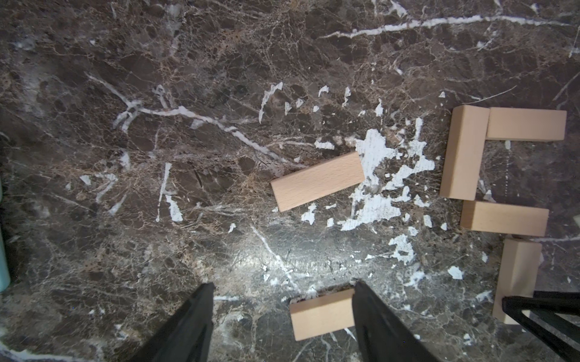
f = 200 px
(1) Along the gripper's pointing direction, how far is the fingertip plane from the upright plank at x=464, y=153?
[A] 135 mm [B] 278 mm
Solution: A
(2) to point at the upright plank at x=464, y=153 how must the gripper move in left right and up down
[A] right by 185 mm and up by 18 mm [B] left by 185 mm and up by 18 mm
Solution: A
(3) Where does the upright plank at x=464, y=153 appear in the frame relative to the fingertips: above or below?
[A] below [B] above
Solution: B
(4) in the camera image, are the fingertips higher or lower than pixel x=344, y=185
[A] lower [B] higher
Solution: A
